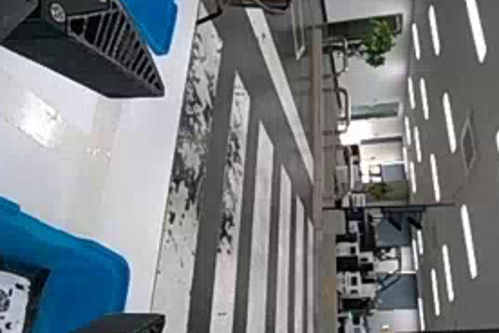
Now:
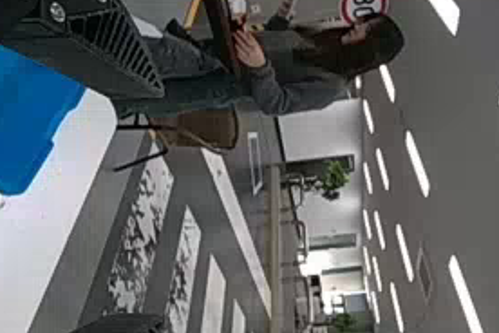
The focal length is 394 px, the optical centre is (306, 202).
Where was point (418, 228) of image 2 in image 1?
[466, 97]
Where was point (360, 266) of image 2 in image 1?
[400, 137]
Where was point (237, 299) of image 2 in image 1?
[284, 164]
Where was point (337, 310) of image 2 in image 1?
[374, 179]
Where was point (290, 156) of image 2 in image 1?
[332, 16]
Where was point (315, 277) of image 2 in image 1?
[355, 147]
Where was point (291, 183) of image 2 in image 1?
[334, 47]
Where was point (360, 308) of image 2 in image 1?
[397, 178]
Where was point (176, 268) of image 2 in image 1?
[230, 133]
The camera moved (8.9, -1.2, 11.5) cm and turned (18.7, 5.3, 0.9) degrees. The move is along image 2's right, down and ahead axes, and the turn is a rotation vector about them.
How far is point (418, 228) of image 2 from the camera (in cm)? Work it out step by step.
In image 1: (466, 97)
Lens distortion: small
Without the rotation = (466, 97) rotated by (-18.7, -5.3, -0.9) degrees = (420, 227)
Parallax in x = 420 - 418 = 2 px, too small to triangulate
Estimated depth ≈ 631.5 cm
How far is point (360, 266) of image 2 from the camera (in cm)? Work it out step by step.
In image 1: (400, 137)
Lens distortion: small
Without the rotation = (400, 137) rotated by (-18.7, -5.3, -0.9) degrees = (362, 266)
Parallax in x = 362 - 360 = 2 px, too small to triangulate
Estimated depth ≈ 1074.3 cm
